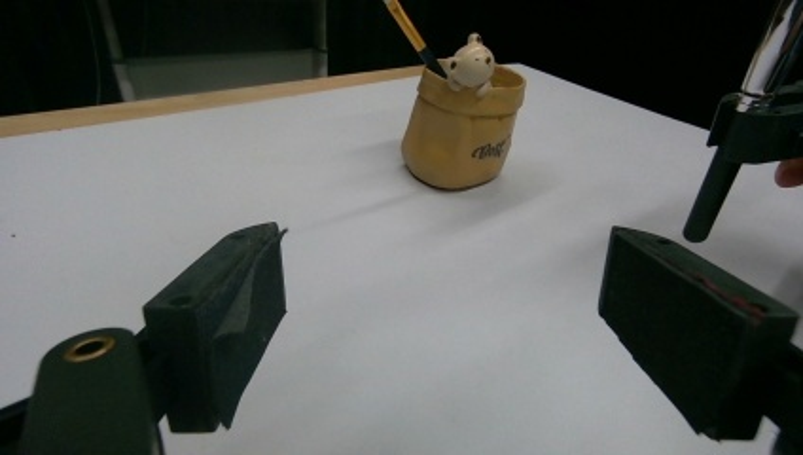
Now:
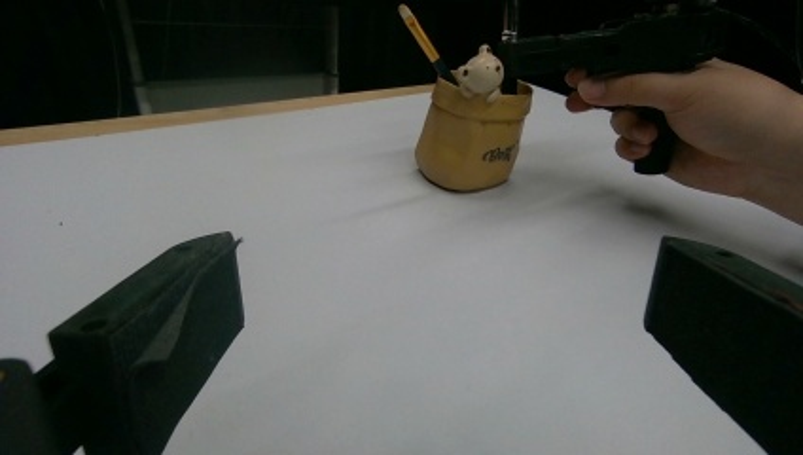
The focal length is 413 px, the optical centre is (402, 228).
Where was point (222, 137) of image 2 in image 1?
[197, 130]
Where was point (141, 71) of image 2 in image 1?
[119, 47]
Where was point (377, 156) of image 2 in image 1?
[362, 150]
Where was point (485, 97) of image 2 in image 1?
[475, 91]
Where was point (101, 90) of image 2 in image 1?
[78, 68]
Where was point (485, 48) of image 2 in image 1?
[475, 37]
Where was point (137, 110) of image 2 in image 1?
[118, 92]
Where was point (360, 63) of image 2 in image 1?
[350, 38]
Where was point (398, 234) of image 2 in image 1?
[383, 239]
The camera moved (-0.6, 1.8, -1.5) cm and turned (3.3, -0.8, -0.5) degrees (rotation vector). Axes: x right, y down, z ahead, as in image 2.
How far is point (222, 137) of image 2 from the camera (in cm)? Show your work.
In image 1: (197, 130)
Lens distortion: small
Without the rotation = (197, 130) rotated by (-3.3, 0.8, 0.5) degrees = (207, 154)
Parallax in y = 154 - 137 = 17 px
Pixels from centre = 154 - 228 = -74 px
Depth = (focal length × move down - pixels from centre × move ahead) / parallax = (413 × 1.8 - (-74) × (-1.5)) / 17 = (743.4 - 111) / 17 = 632.4 / 17 = 37.2 cm
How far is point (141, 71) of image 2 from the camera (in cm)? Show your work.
In image 1: (119, 47)
Lens distortion: small
Without the rotation = (119, 47) rotated by (-3.3, 0.8, 0.5) degrees = (135, 74)
Parallax in x = 135 - 141 = -6 px, too small to triangulate
Estimated depth ≈ 139.8 cm
